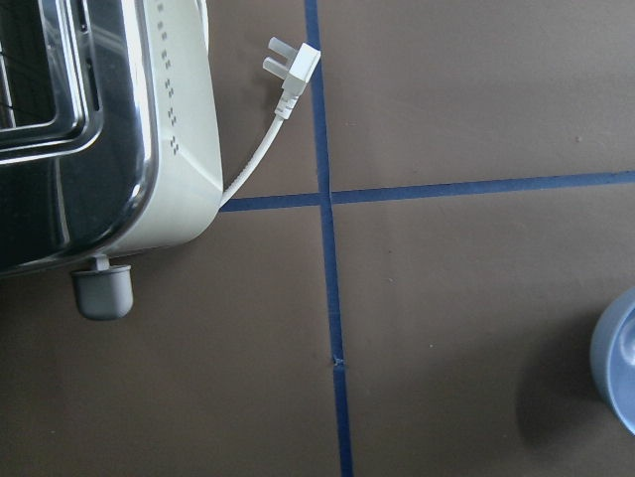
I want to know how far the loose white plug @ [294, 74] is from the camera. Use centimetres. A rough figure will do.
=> 34 centimetres.
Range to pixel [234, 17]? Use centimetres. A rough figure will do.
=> 36 centimetres.
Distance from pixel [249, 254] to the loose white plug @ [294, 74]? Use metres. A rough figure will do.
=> 0.14 metres.
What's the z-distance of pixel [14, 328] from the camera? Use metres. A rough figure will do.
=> 0.37 metres.
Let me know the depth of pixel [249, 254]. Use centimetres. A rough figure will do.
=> 37 centimetres.
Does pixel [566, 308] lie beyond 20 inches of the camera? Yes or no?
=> No.
